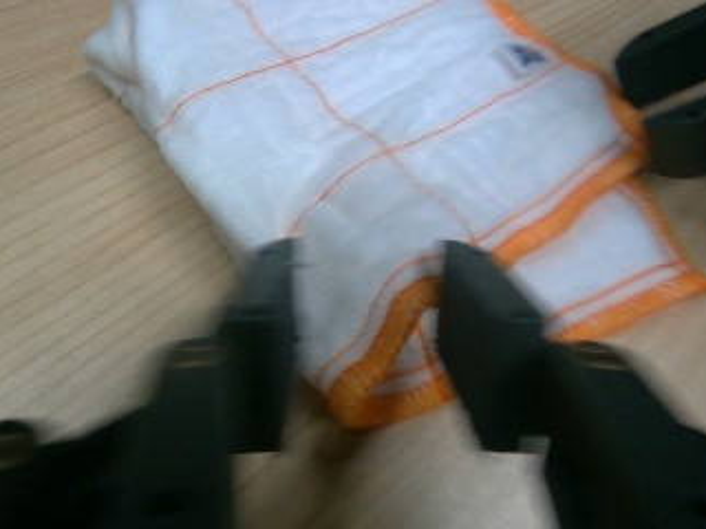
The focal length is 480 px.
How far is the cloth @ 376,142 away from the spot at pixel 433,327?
Best guess: 0.049 m.

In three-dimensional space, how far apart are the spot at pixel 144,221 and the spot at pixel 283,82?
My estimate is 0.054 m.

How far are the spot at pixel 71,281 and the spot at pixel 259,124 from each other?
Approximately 0.064 m.

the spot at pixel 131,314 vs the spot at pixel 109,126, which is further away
The spot at pixel 109,126.

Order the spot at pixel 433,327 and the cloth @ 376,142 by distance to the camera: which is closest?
The spot at pixel 433,327 is in front.

